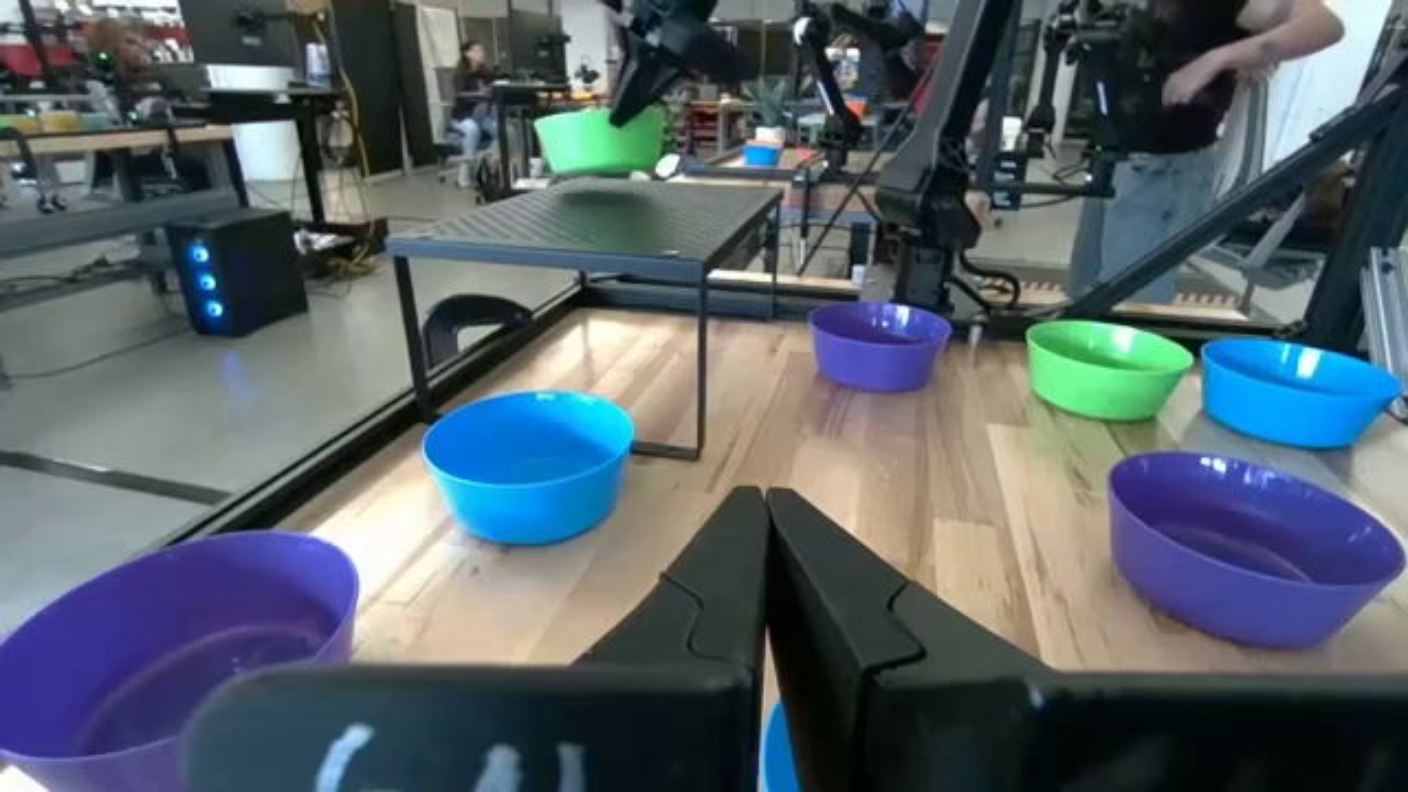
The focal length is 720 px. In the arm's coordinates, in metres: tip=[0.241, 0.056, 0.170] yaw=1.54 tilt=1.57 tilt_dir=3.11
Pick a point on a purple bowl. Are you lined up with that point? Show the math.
Purple bowl: at (1211, 504)
Going straight down, the gripper lands: below the image
Gap right in the image ≈ 0.271 m
Gap up in the image ≈ 0.256 m
Image right, in the arm's axes = (cos(yaw), sin(yaw)) = (cos(1.54), sin(1.54)) = (0.031, 1.000)
Image up, in the arm's axes = (-sin(yaw), cos(yaw)) = (-1.000, 0.031)
Move = gap right * image right + gap up * image up = 0.271 * (0.031, 1.000) + 0.256 * (-1.000, 0.031) = (-0.248, 0.279) m
Target = tip + move = (0.241, 0.056) + (-0.248, 0.279) = (-0.007, 0.335) m
Length of the move = sqrt((-0.248)^2 + 0.279^2) = 0.373 m
Lined up (within 0.02 m)? 0.373 >= 0.02, so no
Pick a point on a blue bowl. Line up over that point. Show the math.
Blue bowl: at (524, 449)
Going straight down, the gripper lands: below the image
Gap right in the image ≈ -0.129 m
Gap up in the image ≈ 0.325 m
Image right, in the arm's axes = (cos(yaw), sin(yaw)) = (cos(1.54), sin(1.54)) = (0.031, 1.000)
Image up, in the arm's axes = (-sin(yaw), cos(yaw)) = (-1.000, 0.031)
Move = gap right * image right + gap up * image up = -0.129 * (0.031, 1.000) + 0.325 * (-1.000, 0.031) = (-0.329, -0.119) m
Target = tip + move = (0.241, 0.056) + (-0.329, -0.119) = (-0.088, -0.063) m
Length of the move = sqrt((-0.329)^2 + (-0.119)^2) = 0.350 m
Lined up to begin with (within 0.02 m)? 0.350 >= 0.02, so no
